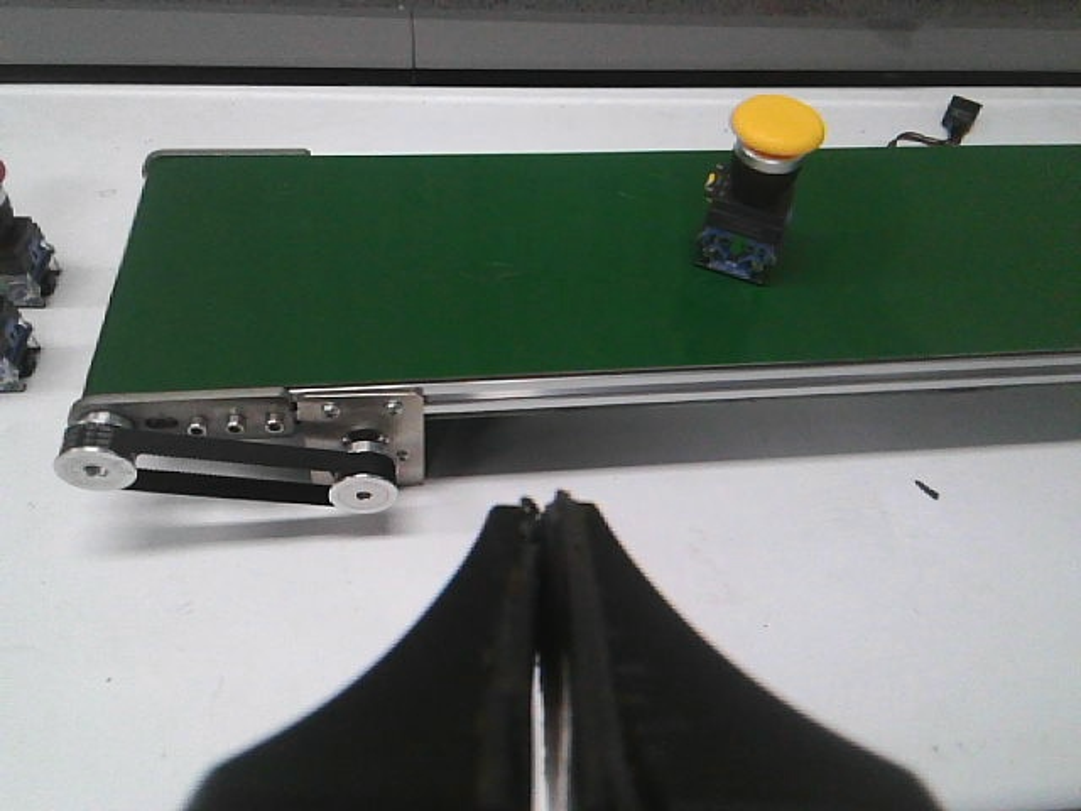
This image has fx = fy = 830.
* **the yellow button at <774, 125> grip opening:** 0.04 m.
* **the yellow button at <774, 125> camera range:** 0.34 m.
